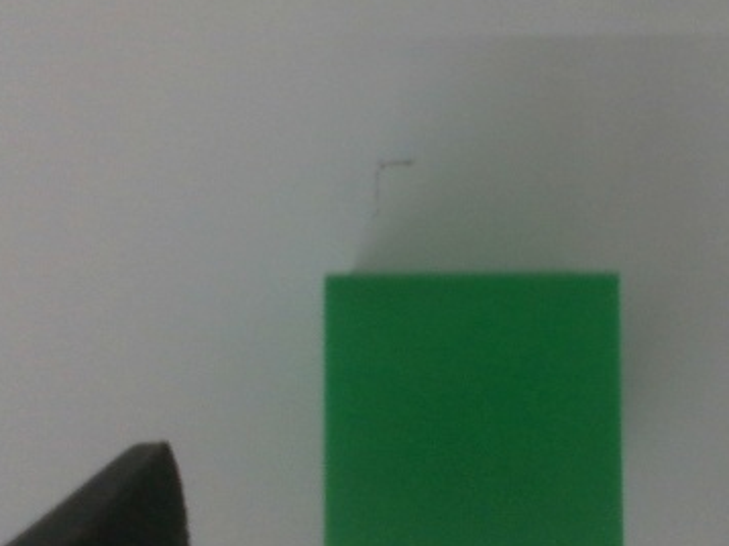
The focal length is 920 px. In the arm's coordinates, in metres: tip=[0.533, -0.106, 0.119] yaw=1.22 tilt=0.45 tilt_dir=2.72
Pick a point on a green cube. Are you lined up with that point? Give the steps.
Green cube: at (471, 357)
Spot straight below the gripper: (470, 465)
Gap right in the picture ≈ 0.001 m
Gap up in the picture ≈ 0.017 m
Picture right, in the arm's axes = (cos(yaw), sin(yaw)) = (cos(1.22), sin(1.22)) = (0.344, 0.939)
Picture up, in the arm's axes = (-sin(yaw), cos(yaw)) = (-0.939, 0.344)
Move = gap right × picture right + gap up × picture up = 0.001 × (0.344, 0.939) + 0.017 × (-0.939, 0.344) = (-0.016, 0.007) m
Target = tip + move = (0.533, -0.106) + (-0.016, 0.007) = (0.517, -0.099) m
Distance to move = √((-0.016)² + 0.007²) = 0.017 m
Lined up (within 0.02 m)? 0.017 < 0.02, so yes
